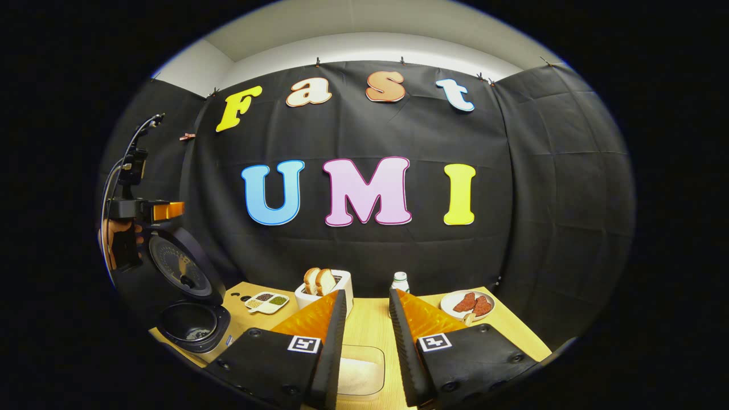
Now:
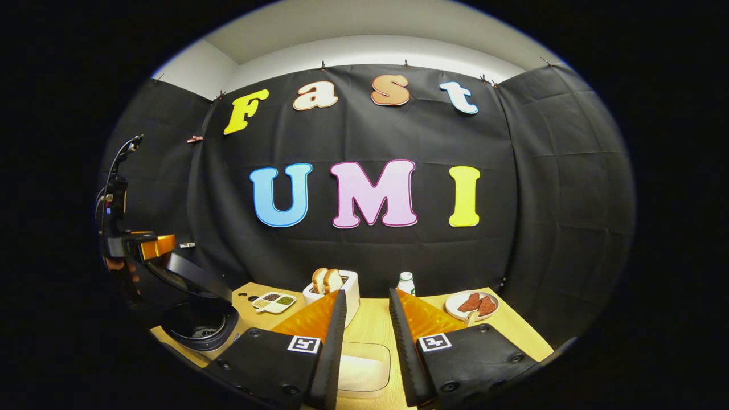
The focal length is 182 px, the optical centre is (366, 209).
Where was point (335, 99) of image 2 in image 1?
[328, 95]
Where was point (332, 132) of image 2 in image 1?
[325, 128]
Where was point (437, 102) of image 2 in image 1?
[432, 99]
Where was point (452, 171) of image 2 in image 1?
[447, 168]
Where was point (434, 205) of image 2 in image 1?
[428, 203]
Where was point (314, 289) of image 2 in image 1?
[306, 290]
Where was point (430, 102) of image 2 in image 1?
[426, 99]
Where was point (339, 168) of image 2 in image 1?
[331, 165]
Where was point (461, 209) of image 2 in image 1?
[455, 208]
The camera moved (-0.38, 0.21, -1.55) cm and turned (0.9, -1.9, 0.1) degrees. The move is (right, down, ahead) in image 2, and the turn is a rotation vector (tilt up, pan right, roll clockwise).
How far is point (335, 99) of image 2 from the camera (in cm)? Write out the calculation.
Same point in image 1: (328, 95)
Lens distortion: too large to triangulate
Depth by eye ~ 76.4 cm
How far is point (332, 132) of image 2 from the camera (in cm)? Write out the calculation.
Same point in image 1: (325, 128)
Lens distortion: too large to triangulate
Depth by eye ~ 75.9 cm
